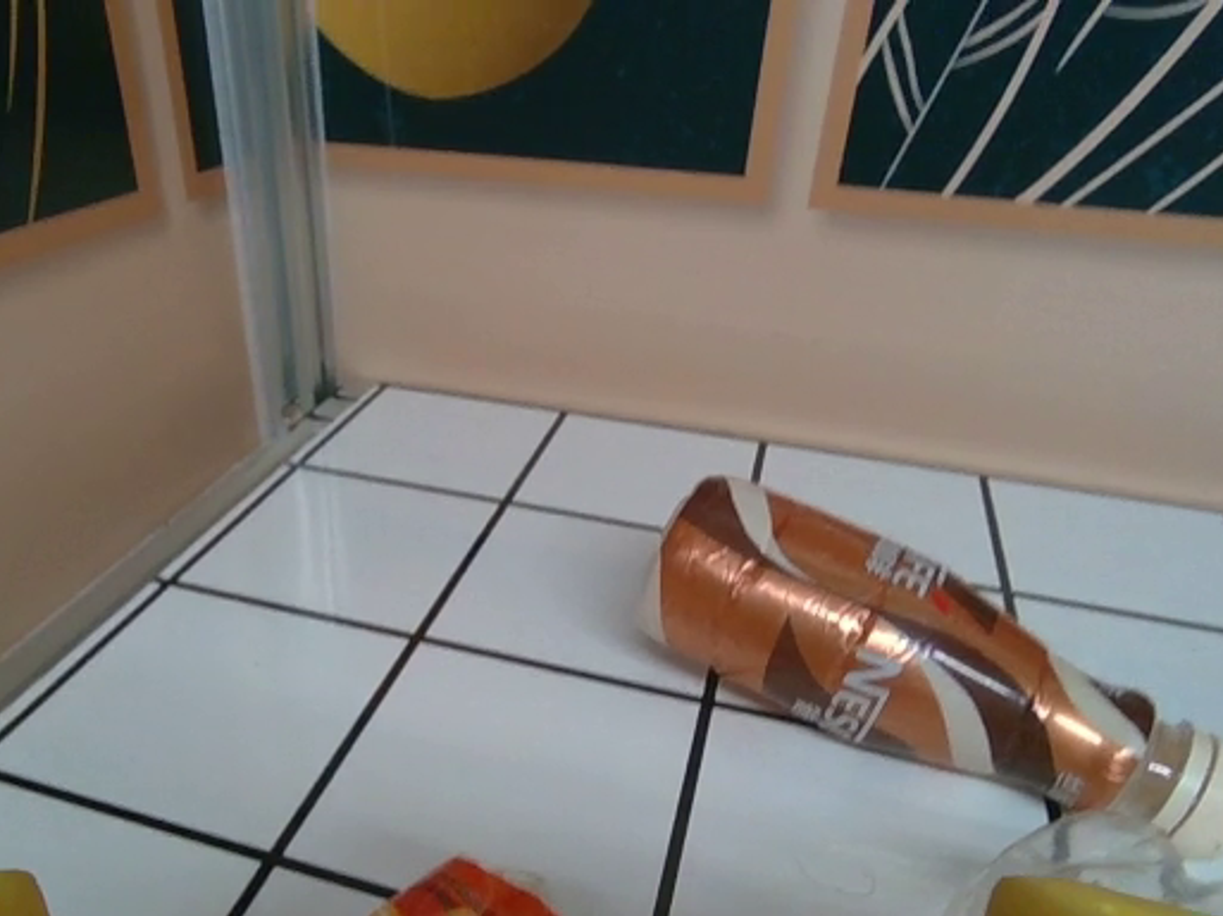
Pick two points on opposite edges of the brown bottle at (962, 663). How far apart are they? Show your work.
Real span ≈ 4.9 cm
Edges: (920, 763), (989, 602)
Span in the image = √((989 - 920)² + (763 - 602)²) = 175 px
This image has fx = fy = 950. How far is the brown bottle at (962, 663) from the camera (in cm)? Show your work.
Depth = focal length · real span / span in the image = 950 · 4.9 / 175 = 26.6 cm
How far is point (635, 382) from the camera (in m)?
0.503
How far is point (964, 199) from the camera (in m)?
0.413
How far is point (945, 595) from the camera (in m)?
0.258
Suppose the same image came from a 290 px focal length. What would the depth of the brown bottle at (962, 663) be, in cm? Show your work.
Depth = focal length · real span / span in the image = 290 · 4.9 / 175 = 8.1 cm
